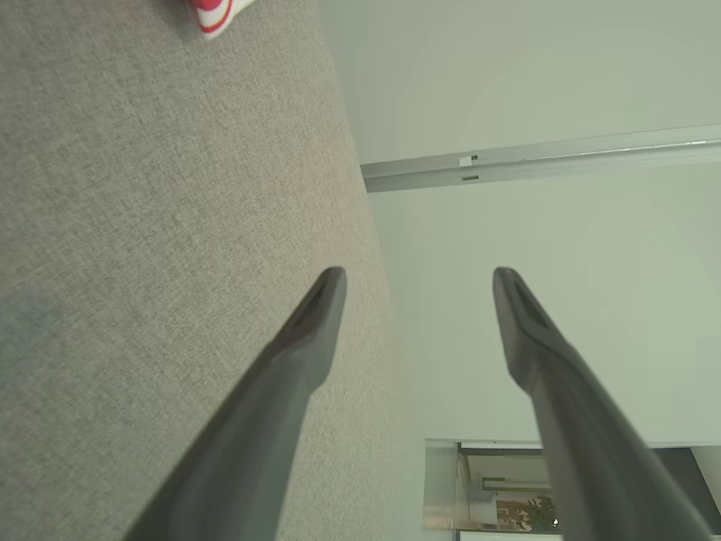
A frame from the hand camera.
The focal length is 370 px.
Prompt: Find the depth of the point at (552, 75). (Unit: millimeters)
Response: 584

Prompt: Find the depth of the point at (550, 180). (Unit: millimeters)
Response: 697

Prompt: Find the depth of the point at (393, 242). (Unit: millimeters)
Response: 878

Prompt: Find the depth of the point at (83, 343). (Unit: millimeters)
Response: 139

Prompt: Find the depth of the point at (460, 433). (Unit: millimeters)
Response: 1258

Prompt: Find the depth of the point at (577, 116). (Unit: millimeters)
Response: 609

Prompt: What distance separates the point at (251, 406) from the camera (millimeters)?
Response: 69

